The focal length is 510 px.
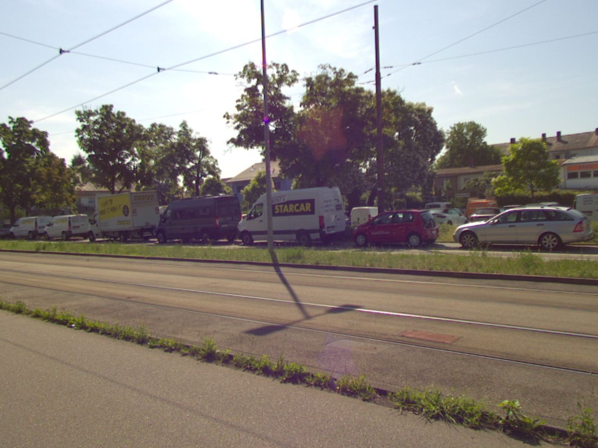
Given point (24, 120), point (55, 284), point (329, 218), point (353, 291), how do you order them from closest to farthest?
point (353, 291), point (55, 284), point (329, 218), point (24, 120)

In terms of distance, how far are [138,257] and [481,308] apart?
545 inches

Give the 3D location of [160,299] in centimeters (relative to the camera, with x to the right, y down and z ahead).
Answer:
(-263, 139, 947)

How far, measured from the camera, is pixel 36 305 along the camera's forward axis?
931 centimetres

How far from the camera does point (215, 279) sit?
40.5 ft

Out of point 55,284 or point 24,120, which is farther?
point 24,120

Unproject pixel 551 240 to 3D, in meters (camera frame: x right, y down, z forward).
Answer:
(8.40, 0.55, 17.41)

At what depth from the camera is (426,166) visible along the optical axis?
162 ft

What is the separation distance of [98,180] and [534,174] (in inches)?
1356

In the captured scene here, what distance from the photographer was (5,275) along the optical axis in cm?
1494

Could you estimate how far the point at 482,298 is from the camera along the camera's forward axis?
8472 mm

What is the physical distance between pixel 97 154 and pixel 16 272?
21.8 m

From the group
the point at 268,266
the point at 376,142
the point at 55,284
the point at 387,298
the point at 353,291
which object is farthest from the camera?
the point at 376,142

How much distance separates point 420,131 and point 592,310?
44.5 metres

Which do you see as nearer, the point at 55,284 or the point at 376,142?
the point at 55,284

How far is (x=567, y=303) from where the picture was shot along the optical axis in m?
7.85

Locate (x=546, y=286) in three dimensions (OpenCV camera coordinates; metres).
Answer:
(4.46, 1.09, 9.43)

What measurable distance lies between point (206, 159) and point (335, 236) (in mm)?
12652

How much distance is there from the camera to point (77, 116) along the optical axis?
3705cm

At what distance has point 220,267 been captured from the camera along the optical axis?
14821 millimetres

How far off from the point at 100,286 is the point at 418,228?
41.6ft

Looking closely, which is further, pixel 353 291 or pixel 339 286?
pixel 339 286

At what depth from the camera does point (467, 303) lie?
7995 mm
